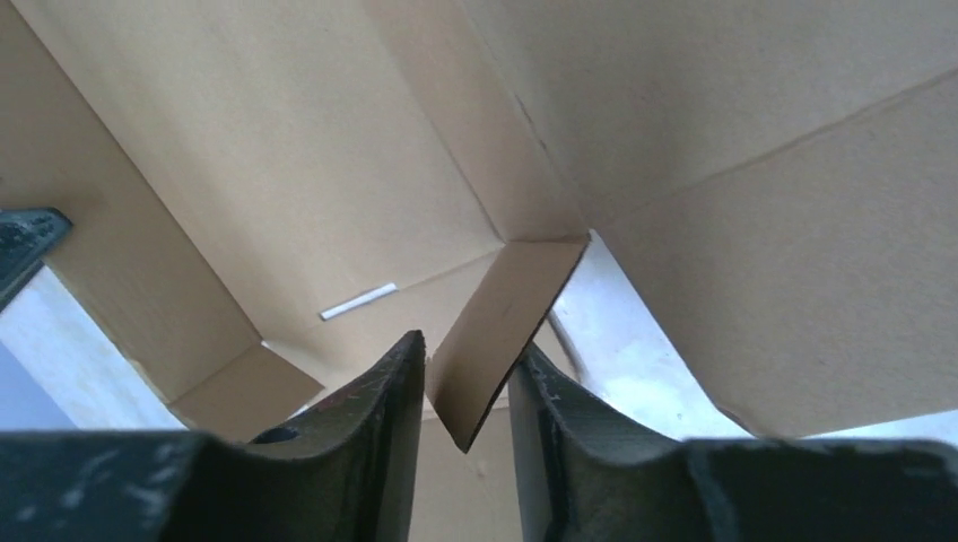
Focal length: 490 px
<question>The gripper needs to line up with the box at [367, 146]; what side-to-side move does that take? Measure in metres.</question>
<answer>Left: 0.037 m.</answer>
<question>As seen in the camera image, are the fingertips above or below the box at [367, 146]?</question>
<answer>Below.</answer>
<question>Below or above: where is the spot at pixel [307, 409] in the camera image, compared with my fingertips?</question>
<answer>Below.</answer>
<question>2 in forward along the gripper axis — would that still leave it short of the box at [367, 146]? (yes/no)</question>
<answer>Yes.</answer>
